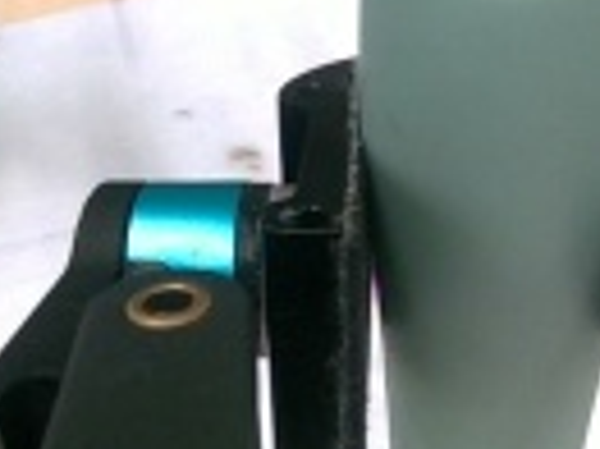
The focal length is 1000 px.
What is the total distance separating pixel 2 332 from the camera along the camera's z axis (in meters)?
0.460

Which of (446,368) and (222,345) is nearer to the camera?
(222,345)

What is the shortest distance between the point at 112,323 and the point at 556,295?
41mm

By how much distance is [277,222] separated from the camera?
80 millimetres

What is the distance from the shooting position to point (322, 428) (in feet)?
0.283

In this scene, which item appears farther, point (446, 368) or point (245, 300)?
point (446, 368)

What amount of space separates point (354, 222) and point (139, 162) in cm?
46.0

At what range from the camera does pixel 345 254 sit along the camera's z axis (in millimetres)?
78

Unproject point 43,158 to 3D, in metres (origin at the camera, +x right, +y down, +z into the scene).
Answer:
(-0.134, -0.036, 0.540)

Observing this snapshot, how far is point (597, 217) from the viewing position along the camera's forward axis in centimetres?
8.4

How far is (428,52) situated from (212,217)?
2.3 cm

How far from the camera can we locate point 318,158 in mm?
87

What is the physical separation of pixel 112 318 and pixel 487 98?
0.105 feet

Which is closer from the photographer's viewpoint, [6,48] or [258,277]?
[258,277]

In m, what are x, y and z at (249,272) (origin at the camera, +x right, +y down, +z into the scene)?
(-0.004, 0.004, 0.083)

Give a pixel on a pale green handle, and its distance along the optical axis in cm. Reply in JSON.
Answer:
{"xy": [529, 16], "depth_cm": 7.0}

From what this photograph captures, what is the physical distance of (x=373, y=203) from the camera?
0.306 ft

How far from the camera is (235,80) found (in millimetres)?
577
